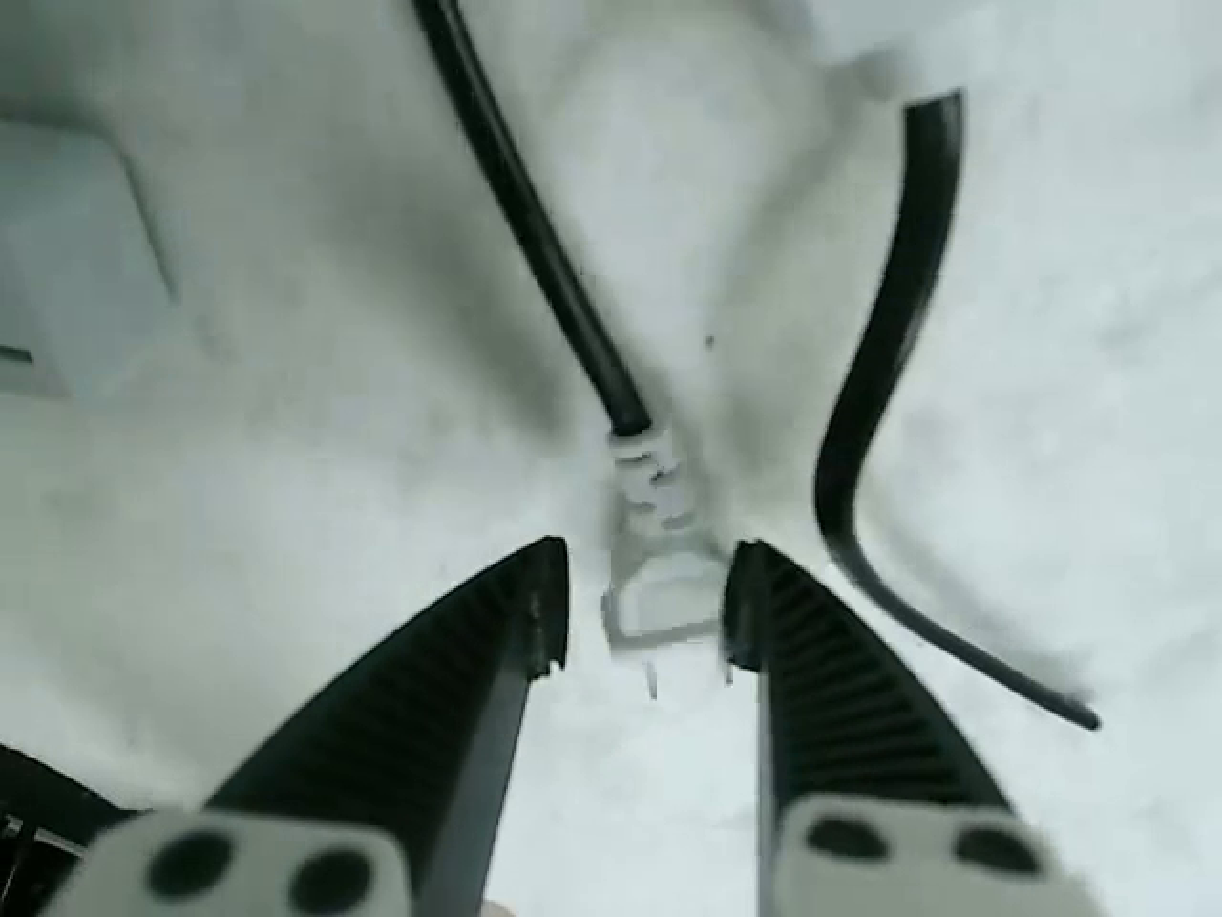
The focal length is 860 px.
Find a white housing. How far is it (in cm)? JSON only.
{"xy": [67, 268], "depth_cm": 10.0}
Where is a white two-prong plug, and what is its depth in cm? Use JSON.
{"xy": [663, 575], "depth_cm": 12.8}
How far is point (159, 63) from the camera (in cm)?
9.7
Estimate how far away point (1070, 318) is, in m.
0.100
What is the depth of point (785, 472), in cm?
12.2
